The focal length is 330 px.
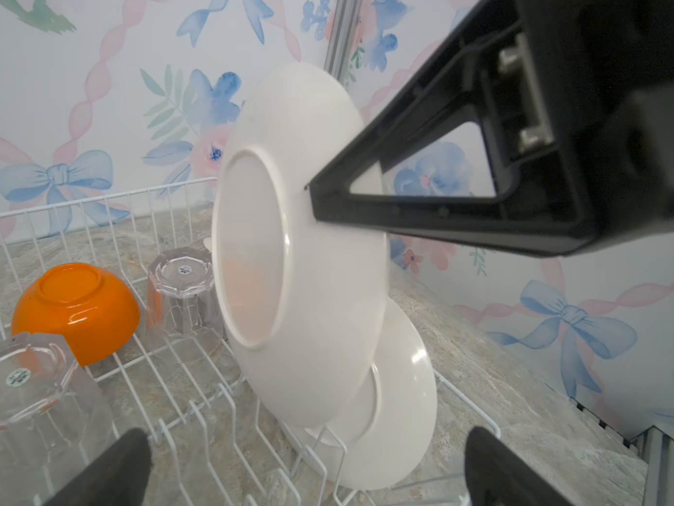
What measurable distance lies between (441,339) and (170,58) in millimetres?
581

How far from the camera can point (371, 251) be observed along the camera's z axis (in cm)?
12.0

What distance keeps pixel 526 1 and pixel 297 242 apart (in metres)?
0.10

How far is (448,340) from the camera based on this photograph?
0.52 meters

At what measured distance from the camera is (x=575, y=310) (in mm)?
530

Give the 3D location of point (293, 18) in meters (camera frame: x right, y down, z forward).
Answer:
(-0.083, -0.400, 0.598)

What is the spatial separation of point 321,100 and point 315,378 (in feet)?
0.36

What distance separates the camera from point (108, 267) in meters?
0.44

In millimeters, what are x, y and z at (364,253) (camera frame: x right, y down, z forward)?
(9, 0, 121)

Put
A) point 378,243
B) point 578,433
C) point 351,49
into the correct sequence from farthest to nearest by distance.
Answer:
point 351,49 → point 578,433 → point 378,243

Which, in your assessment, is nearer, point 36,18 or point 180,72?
point 36,18

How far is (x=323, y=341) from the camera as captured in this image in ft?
0.43

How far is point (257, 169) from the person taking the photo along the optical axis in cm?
15.9

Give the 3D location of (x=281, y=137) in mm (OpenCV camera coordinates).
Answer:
(-26, -48, 146)

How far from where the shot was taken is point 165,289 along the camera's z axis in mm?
293

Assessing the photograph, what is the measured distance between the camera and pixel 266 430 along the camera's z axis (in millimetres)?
333

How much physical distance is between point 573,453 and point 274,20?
0.75 meters

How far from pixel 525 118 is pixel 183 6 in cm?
55.3

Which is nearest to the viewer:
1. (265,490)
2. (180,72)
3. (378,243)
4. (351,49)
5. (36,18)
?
(378,243)

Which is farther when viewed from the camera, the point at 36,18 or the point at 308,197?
the point at 36,18

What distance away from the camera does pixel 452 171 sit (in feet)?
1.98

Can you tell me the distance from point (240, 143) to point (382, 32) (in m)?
0.58

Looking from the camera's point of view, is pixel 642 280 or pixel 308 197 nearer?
pixel 308 197
